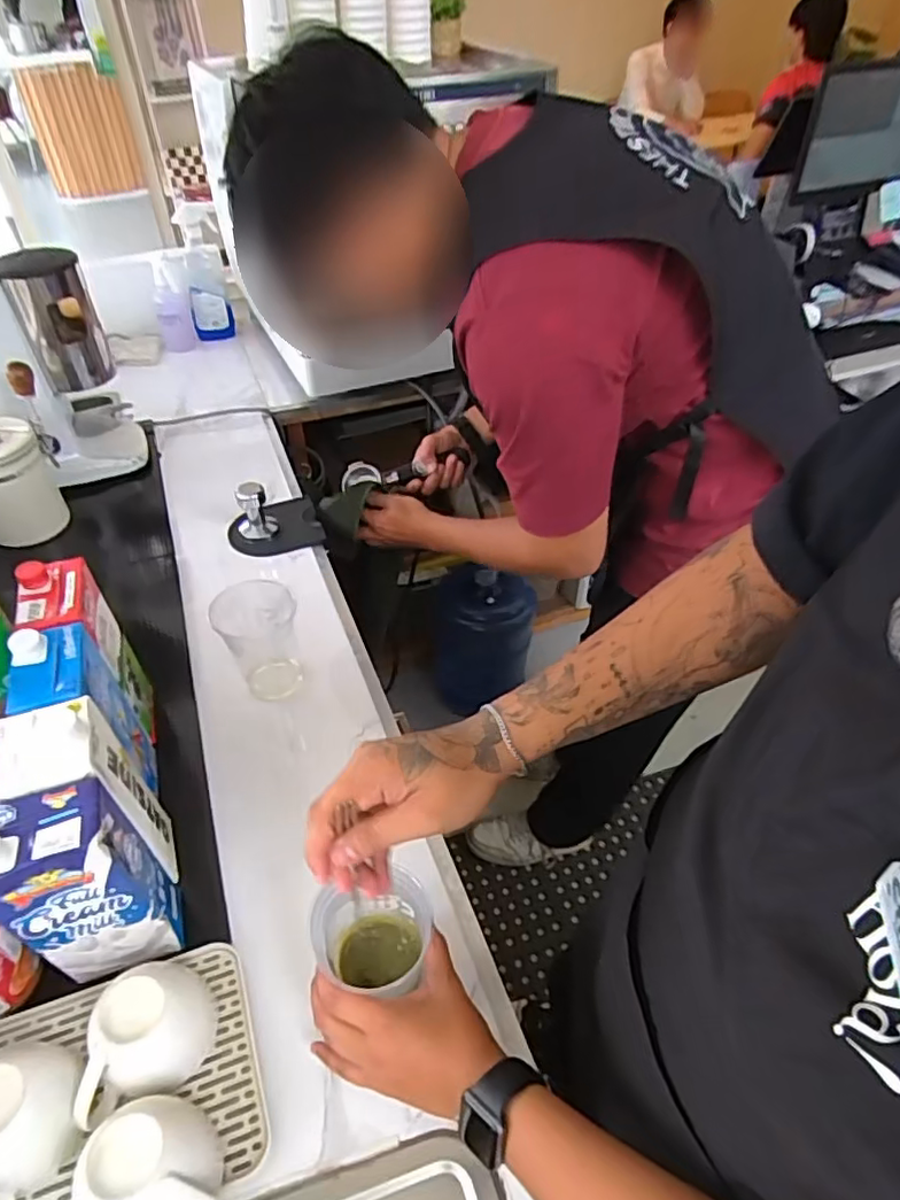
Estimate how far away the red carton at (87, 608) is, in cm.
67.8
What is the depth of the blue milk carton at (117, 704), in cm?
61.5
